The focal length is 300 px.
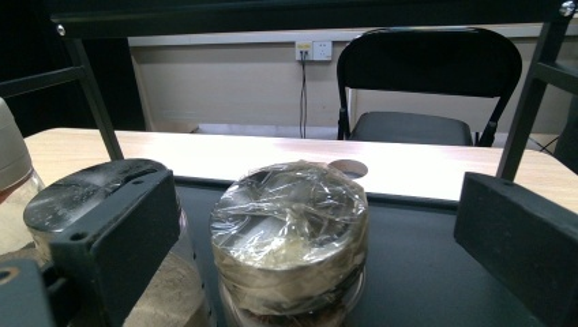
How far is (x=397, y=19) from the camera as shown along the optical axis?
0.214 metres

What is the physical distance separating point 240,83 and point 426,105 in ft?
3.186

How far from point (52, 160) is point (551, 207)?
59.2cm

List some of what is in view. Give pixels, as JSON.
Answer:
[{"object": "film-covered jar", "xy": [289, 230]}]

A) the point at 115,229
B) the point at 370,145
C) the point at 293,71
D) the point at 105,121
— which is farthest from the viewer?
the point at 293,71

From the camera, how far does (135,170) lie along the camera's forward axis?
0.137 metres

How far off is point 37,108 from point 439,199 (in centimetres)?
161.9

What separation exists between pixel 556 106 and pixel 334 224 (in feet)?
5.929

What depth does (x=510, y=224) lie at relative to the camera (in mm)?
76

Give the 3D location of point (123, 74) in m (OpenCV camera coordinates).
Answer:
(-0.788, -0.436, 1.413)

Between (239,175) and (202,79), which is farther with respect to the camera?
(202,79)

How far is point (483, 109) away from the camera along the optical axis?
141.6cm

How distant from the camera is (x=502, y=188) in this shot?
0.266ft

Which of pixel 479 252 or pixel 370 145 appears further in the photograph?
pixel 370 145

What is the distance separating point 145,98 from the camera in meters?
1.796

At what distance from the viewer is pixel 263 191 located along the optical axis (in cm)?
10.9

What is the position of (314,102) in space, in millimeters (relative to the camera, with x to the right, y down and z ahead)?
(143, -333, 1587)

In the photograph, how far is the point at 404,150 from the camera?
41.9cm
